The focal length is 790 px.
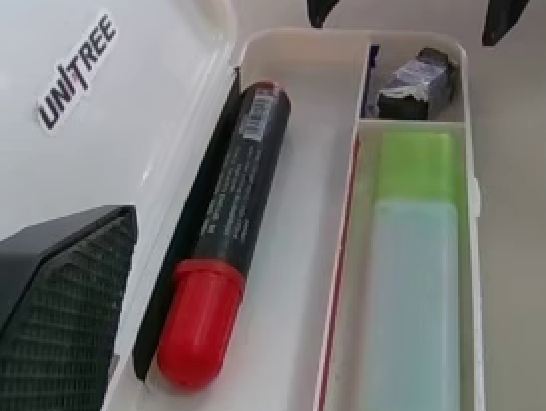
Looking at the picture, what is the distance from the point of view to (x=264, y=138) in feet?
0.836

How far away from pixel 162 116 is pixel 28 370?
17.2 centimetres

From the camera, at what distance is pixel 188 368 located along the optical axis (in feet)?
0.640

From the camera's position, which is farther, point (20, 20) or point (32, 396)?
point (20, 20)

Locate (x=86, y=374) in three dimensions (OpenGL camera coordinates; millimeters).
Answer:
(-20, -18, -87)

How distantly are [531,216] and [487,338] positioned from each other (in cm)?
5.3

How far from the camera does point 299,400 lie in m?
0.196

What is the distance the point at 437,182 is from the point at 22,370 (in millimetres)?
180

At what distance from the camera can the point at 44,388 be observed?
76 millimetres

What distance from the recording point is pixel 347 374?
0.200 m

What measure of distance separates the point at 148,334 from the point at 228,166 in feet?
0.205

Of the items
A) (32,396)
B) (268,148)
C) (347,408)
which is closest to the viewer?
(32,396)

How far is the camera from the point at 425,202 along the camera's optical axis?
23.0 centimetres

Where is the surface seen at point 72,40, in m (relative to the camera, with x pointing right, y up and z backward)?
(-0.053, 0.044, -0.213)

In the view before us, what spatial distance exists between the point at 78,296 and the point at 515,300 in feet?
0.513

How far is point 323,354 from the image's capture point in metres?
0.203

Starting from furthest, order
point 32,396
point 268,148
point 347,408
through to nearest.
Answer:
1. point 268,148
2. point 347,408
3. point 32,396

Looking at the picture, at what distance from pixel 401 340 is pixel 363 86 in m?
0.116

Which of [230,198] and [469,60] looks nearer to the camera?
[230,198]

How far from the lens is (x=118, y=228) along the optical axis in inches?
3.96

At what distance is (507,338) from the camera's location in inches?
8.04

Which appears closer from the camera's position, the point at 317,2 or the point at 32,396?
the point at 32,396

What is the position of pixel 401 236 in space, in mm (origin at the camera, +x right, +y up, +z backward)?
(37, -9, -223)
